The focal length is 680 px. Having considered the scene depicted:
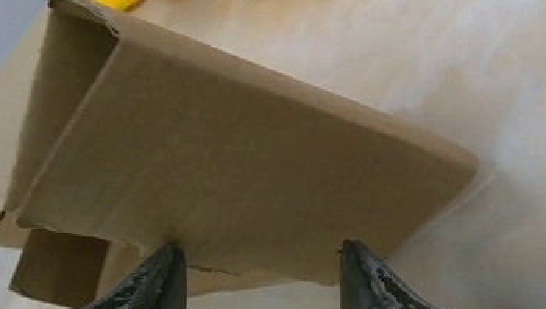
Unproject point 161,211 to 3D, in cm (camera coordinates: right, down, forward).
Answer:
(-2.2, 1.2, 13.7)

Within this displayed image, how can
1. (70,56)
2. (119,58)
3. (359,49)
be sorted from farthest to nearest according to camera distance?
(359,49), (70,56), (119,58)

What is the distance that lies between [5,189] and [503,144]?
10.8cm

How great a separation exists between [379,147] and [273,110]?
0.027 meters

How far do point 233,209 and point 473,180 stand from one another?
0.189ft

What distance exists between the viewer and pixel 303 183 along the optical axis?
0.142m

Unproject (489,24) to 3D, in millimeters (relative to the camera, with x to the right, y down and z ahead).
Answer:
(56, -34, 174)

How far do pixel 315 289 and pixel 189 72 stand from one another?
0.093 metres

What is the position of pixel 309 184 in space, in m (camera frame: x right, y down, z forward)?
(0.008, 0.006, 0.143)

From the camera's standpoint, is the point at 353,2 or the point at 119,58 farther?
the point at 353,2

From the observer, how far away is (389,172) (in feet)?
0.483

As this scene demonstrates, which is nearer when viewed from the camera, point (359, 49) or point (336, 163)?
point (336, 163)

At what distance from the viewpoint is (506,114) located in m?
0.157

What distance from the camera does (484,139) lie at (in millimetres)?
160

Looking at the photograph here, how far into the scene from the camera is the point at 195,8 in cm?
36.2

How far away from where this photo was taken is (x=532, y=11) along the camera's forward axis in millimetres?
163

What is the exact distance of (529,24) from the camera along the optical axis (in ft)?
0.532

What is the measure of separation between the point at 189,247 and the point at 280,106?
0.135 feet

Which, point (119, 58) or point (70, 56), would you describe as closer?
point (119, 58)

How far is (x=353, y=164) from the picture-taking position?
143 mm

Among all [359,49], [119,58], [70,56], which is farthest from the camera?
[359,49]

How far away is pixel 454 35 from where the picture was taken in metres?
0.184
